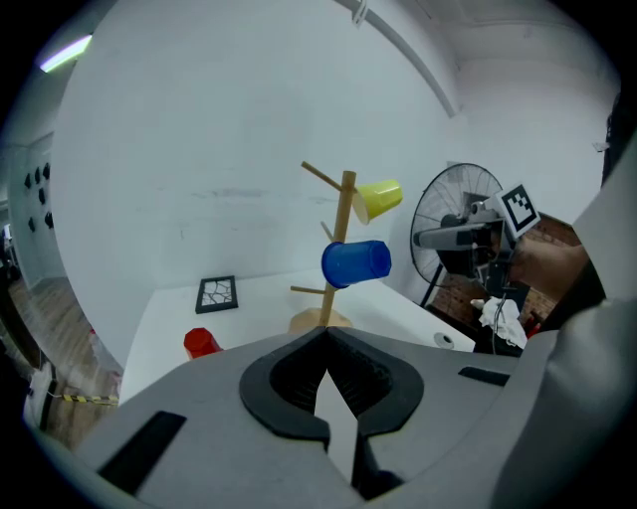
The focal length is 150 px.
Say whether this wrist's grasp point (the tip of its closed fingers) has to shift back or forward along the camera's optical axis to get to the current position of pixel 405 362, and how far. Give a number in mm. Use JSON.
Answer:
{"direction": "back", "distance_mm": 55}

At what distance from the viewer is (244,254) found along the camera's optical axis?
1.536 feet

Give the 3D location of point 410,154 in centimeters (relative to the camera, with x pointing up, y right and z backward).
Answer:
(59.0, 52.4, -71.7)

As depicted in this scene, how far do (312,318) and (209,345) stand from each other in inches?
9.24

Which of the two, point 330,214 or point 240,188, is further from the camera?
point 330,214

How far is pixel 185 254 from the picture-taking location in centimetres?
36.4

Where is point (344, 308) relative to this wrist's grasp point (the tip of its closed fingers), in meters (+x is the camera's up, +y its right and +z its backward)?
(-0.109, 0.060, -0.318)

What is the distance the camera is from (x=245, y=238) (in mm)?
453

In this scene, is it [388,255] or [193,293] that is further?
[193,293]

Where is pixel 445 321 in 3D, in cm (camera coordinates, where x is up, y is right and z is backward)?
(-82.2, 149.5, -142.7)

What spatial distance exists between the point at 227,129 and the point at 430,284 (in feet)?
4.516

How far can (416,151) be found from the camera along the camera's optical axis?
73.6 centimetres

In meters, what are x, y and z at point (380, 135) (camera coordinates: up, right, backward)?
(0.552, 0.273, -0.566)

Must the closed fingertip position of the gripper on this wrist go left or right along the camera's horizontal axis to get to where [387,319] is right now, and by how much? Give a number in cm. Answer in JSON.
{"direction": "right", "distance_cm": 18.4}

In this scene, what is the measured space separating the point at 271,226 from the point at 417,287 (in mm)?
1672

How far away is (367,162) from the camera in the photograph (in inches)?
23.13

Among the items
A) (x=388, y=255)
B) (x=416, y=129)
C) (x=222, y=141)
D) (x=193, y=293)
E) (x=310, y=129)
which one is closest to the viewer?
(x=388, y=255)

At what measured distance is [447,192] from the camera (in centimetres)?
66.2

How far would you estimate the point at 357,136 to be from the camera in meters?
0.514

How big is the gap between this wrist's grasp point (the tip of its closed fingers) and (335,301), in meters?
0.358

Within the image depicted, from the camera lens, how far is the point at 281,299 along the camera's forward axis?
42.8 centimetres

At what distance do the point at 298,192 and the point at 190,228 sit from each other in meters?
0.356

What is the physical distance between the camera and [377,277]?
0.171 m

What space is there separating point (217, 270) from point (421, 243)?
55.0cm

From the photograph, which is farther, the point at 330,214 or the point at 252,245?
the point at 330,214

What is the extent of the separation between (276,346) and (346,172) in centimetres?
23.2

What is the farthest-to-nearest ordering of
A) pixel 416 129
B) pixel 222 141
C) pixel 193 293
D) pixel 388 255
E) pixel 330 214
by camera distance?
pixel 416 129, pixel 330 214, pixel 193 293, pixel 222 141, pixel 388 255
